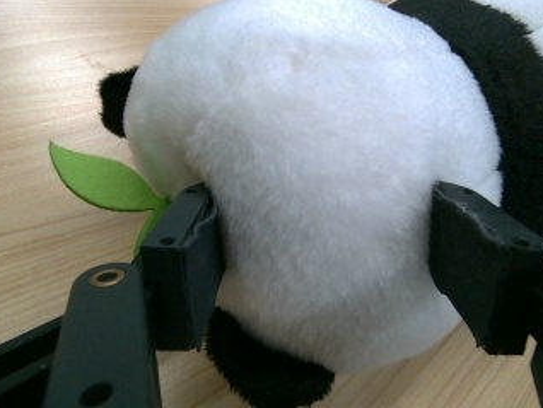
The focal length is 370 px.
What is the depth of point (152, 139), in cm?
10.4
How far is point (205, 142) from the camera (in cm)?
9.2
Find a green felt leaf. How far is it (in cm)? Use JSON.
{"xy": [101, 180], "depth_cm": 17.7}
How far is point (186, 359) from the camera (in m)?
0.139
